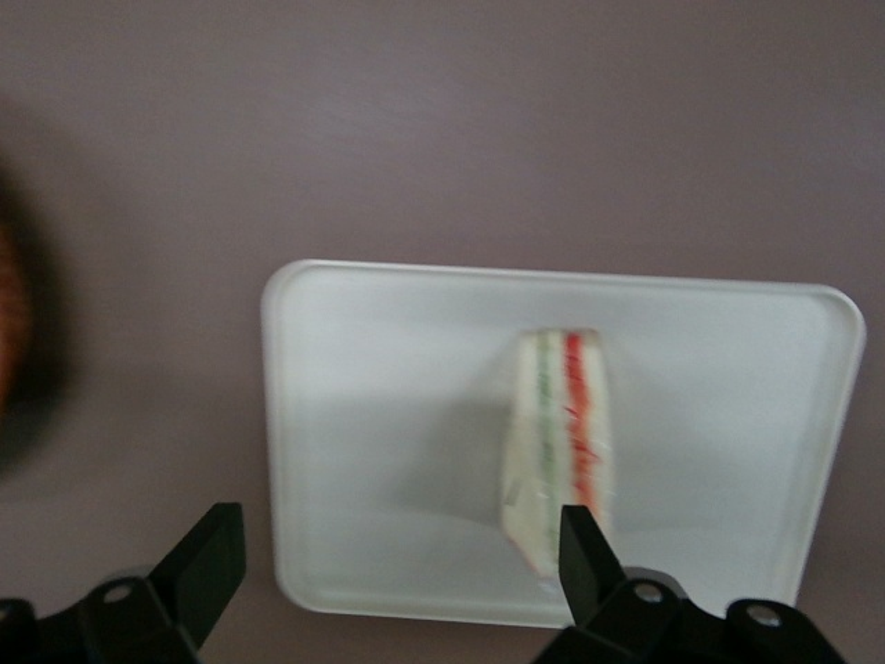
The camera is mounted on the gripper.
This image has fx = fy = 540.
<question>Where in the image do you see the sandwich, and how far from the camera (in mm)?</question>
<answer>column 559, row 448, 308 mm</answer>
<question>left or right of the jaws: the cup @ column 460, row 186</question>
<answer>I'd need a view that shows the cup, and this one doesn't.</answer>
